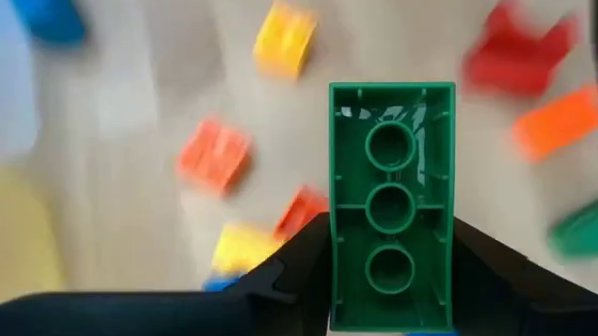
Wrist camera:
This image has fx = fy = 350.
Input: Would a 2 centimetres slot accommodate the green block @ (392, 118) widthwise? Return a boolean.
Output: false
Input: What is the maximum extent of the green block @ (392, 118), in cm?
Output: roughly 6.3 centimetres
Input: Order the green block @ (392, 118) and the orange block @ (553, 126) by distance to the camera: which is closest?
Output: the green block
